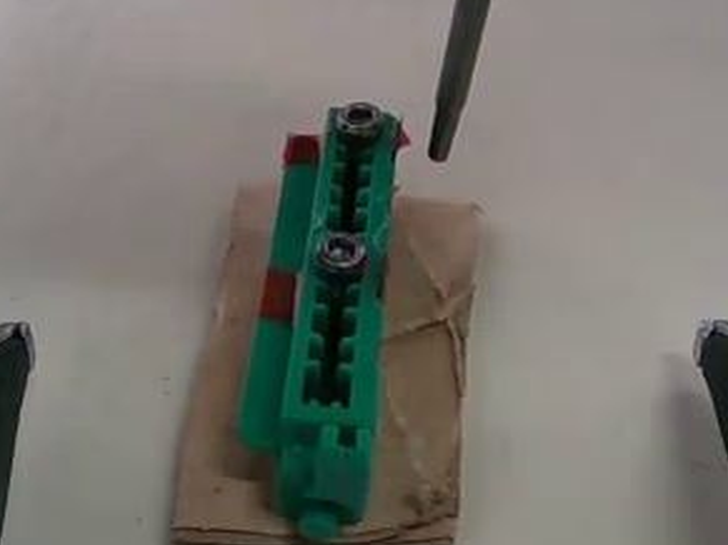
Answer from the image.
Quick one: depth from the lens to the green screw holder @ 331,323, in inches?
roughly 4 inches
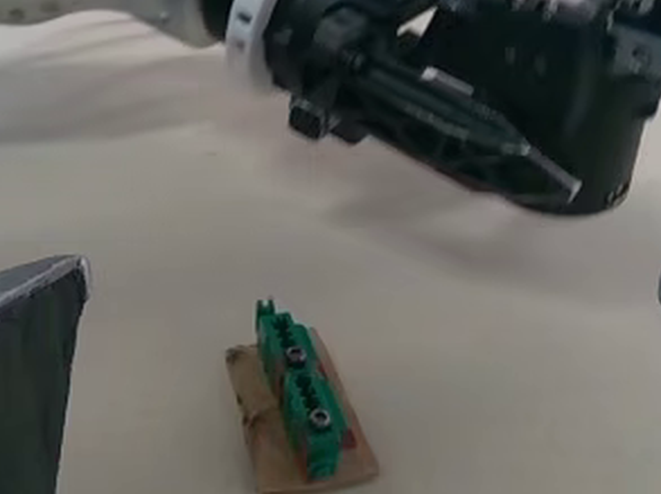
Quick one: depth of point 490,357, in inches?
roughly 10 inches
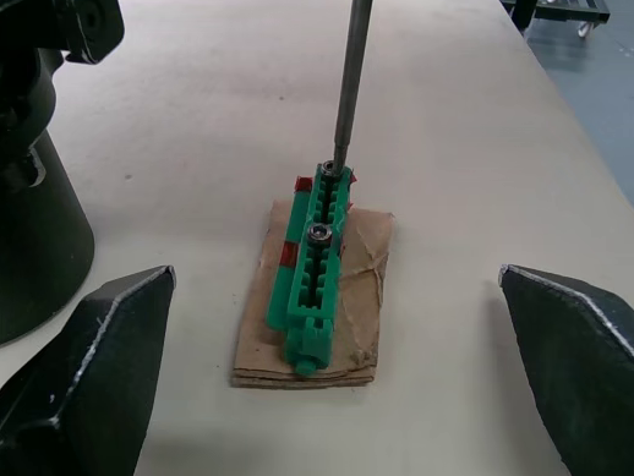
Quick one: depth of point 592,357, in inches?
roughly 3 inches
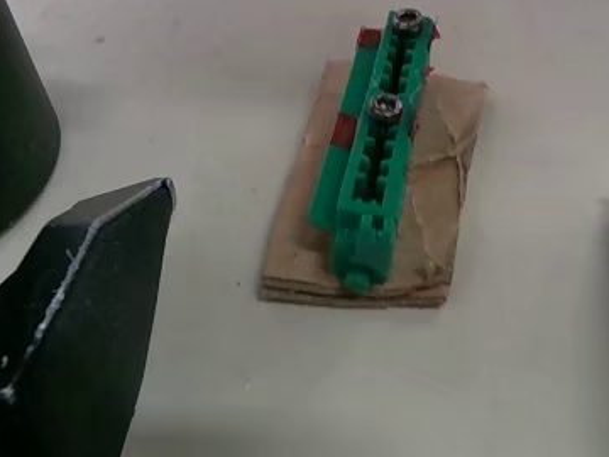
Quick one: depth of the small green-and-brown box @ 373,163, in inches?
roughly 4 inches
